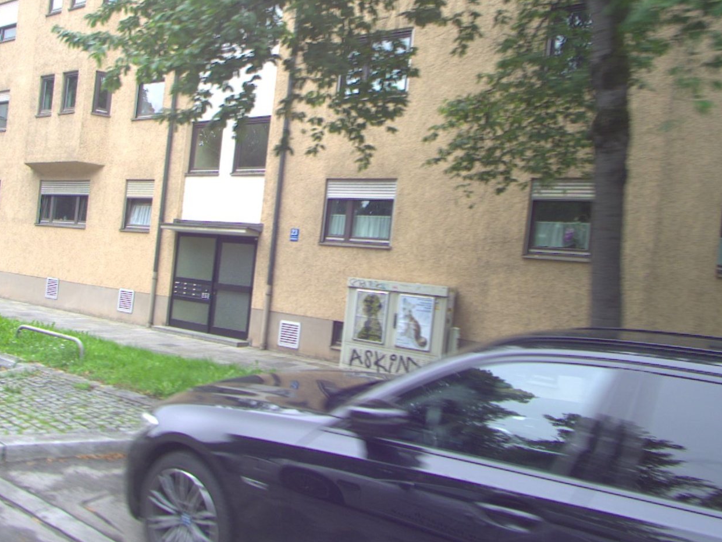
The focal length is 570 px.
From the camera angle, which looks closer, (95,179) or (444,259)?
(444,259)

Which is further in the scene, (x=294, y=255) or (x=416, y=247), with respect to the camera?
(x=294, y=255)

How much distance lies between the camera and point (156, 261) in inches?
543

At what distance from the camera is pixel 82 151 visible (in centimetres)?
1467

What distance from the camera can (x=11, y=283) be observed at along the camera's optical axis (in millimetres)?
16560

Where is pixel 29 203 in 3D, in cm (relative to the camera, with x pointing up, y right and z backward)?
(195, -990, -1640)

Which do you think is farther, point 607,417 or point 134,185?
point 134,185

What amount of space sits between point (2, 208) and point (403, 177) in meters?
13.4

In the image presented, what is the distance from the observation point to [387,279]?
10.7 m

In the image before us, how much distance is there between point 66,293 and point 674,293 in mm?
14296

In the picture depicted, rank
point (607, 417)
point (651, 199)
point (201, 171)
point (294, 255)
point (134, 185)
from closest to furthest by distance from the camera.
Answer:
point (607, 417)
point (651, 199)
point (294, 255)
point (201, 171)
point (134, 185)

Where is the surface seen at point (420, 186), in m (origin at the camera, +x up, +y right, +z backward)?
(1.49, 1.07, -10.76)

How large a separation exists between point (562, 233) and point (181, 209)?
8.56 m

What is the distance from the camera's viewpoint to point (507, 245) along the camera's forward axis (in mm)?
9952

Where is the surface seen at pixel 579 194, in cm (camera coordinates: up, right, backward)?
(117, 346, -960)

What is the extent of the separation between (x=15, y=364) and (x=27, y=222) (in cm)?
1160

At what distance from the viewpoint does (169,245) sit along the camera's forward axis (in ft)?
44.7

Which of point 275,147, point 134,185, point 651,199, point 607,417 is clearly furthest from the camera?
point 134,185

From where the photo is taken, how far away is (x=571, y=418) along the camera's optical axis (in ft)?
11.2

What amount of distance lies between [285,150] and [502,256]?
5.05 meters

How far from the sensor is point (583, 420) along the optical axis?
3.36 meters

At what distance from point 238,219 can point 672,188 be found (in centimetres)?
826

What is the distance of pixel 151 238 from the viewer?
13.9 metres
